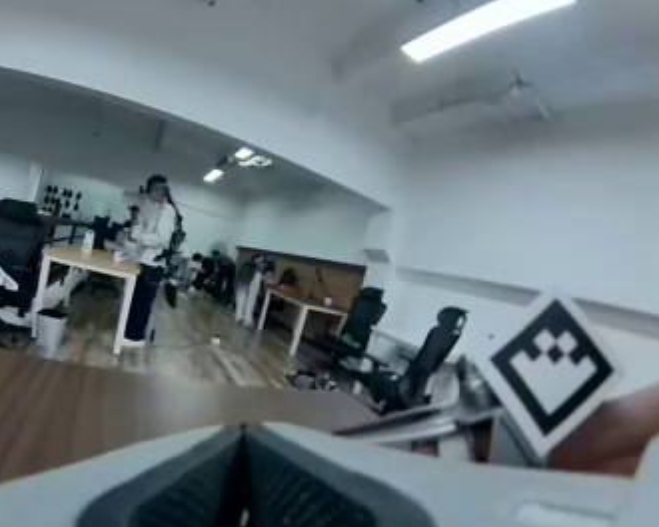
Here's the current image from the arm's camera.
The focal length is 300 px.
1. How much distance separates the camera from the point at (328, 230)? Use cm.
579
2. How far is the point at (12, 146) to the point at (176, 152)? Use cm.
324
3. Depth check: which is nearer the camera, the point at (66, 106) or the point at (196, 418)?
point at (196, 418)
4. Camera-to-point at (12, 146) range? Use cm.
333
